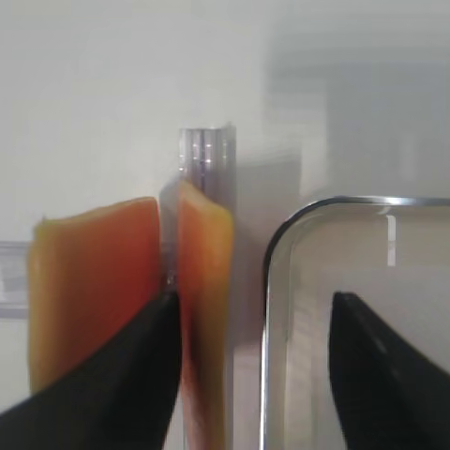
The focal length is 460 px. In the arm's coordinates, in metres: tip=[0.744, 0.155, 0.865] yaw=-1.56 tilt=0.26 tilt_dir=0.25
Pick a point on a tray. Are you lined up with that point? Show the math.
Tray: at (275, 247)
Where the gripper would land: (264, 250)
Offset right in the picture ≈ 0.004 m
Offset up in the picture ≈ 0.002 m
Picture right, in the arm's axes = (cos(yaw), sin(yaw)) = (cos(-1.56), sin(-1.56)) = (0.011, -1.000)
Picture up, in the arm's axes = (-sin(yaw), cos(yaw)) = (1.000, 0.011)
Move = offset right × picture right + offset up × picture up = 0.004 × (0.011, -1.000) + 0.002 × (1.000, 0.011) = (0.002, -0.004) m
Target = tip + move = (0.744, 0.155) + (0.002, -0.004) = (0.746, 0.151) m
Length of the move = √(0.002² + (-0.004)²) = 0.004 m
Lined up (within 0.02 m)? 0.004 < 0.02, so yes
